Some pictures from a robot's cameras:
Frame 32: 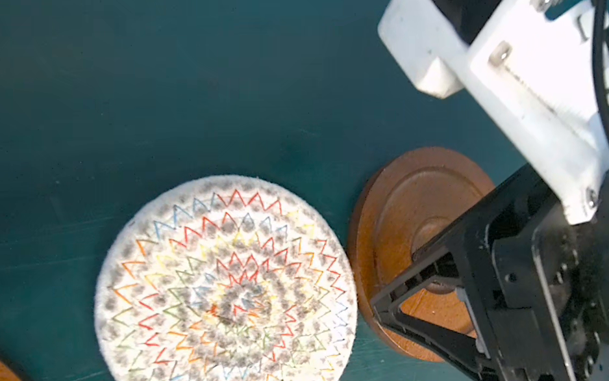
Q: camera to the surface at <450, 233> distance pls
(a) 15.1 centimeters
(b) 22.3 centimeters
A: a
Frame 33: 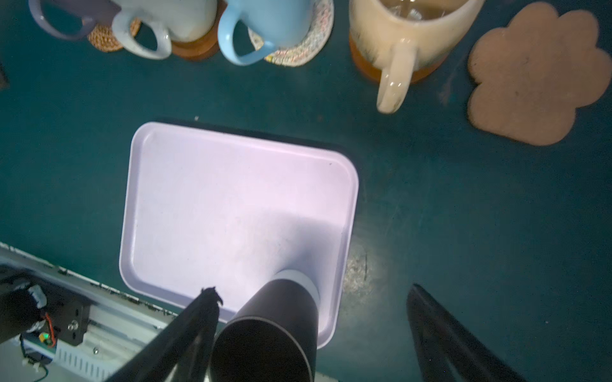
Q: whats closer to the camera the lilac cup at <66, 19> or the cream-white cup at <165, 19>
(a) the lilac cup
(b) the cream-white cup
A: b
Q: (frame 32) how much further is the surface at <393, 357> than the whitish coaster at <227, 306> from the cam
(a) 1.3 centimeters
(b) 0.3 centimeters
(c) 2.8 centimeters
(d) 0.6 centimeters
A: c
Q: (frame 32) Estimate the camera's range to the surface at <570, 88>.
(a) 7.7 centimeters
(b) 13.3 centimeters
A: b
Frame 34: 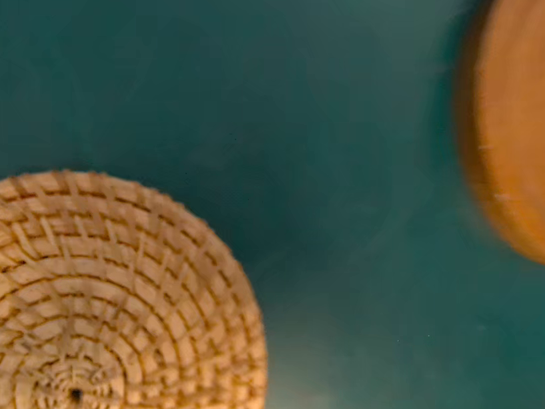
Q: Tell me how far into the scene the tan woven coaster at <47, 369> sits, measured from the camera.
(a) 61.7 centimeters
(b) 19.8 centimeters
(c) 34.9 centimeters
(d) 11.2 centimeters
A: d
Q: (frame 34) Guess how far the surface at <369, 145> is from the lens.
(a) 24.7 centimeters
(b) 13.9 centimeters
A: b
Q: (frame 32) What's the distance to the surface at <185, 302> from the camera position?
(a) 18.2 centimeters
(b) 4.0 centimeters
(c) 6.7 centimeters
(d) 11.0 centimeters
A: a
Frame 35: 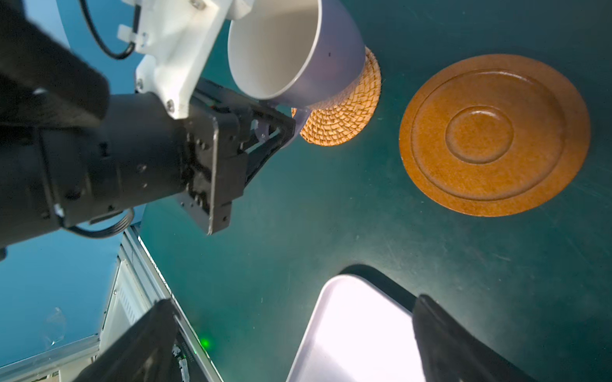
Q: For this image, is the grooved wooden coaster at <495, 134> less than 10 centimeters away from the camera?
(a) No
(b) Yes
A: a
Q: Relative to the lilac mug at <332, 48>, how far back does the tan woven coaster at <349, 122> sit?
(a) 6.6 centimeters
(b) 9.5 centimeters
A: b
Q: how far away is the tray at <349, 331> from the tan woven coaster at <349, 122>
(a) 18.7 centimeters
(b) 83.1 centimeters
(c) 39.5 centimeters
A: a
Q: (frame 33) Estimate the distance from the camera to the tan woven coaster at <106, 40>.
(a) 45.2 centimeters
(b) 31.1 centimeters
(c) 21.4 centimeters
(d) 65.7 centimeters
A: b
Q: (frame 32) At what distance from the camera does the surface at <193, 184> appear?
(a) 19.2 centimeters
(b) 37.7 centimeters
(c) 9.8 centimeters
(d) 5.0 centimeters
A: a
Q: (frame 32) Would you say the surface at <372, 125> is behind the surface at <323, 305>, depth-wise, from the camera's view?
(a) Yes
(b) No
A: a
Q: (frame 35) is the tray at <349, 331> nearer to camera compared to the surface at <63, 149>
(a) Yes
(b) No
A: b
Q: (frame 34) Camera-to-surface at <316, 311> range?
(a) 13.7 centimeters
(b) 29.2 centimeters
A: a
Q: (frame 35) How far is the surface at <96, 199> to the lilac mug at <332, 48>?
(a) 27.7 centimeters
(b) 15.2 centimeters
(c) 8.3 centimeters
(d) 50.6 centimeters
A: b
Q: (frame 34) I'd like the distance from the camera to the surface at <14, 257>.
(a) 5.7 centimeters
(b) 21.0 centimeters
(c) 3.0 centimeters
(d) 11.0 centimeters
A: d
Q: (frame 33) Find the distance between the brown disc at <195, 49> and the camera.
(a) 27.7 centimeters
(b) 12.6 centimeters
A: a
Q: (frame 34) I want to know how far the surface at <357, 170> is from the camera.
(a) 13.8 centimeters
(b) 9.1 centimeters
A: a
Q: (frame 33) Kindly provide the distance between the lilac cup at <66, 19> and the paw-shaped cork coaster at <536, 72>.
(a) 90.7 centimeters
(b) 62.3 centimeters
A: b
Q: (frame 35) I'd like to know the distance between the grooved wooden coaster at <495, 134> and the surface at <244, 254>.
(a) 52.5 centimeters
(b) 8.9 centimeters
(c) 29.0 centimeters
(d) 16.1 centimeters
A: c
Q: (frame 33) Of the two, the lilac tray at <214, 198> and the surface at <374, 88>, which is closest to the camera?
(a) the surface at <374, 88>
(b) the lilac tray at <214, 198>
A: a
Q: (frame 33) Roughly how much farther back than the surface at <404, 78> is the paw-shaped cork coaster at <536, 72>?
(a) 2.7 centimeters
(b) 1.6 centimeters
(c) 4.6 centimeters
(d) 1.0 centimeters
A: c
